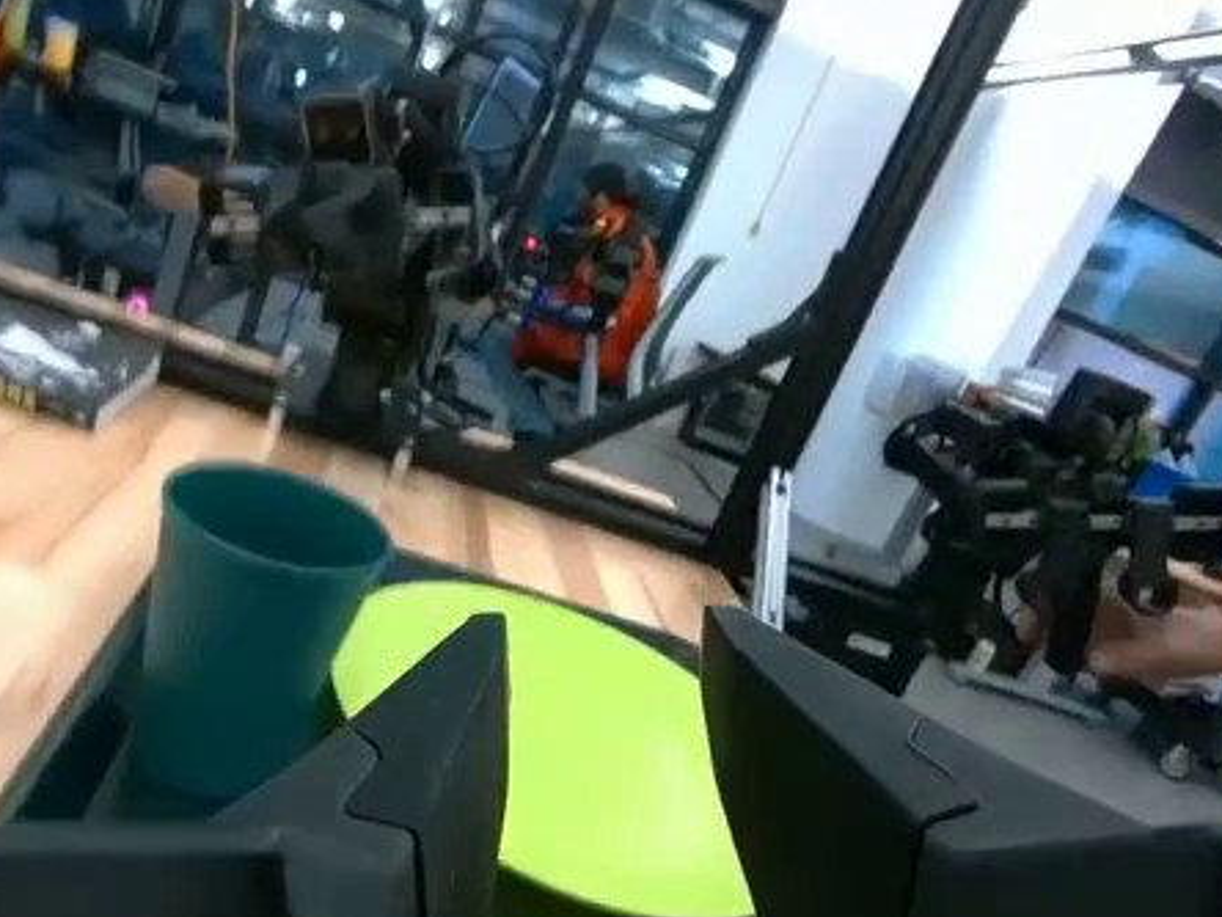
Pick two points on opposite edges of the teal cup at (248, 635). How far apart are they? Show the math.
Physical span: about 6.4 cm
Opposite edges: (148, 621), (336, 648)
Span in the image = sqrt((336 - 148)^2 + (648 - 621)^2) = 190 px
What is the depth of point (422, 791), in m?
0.062
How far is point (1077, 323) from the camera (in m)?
4.481
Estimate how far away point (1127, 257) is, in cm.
437.9
